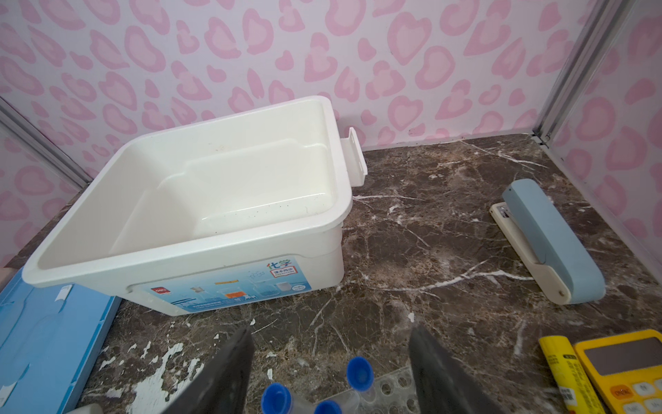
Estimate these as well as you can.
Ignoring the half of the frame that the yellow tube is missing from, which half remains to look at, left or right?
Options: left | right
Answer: right
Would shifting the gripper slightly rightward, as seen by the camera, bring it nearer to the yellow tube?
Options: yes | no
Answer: yes
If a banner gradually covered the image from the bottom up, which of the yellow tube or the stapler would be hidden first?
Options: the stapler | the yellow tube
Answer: the yellow tube
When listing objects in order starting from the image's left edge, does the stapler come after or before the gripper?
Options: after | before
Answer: after
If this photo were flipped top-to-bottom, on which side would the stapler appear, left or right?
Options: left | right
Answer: right
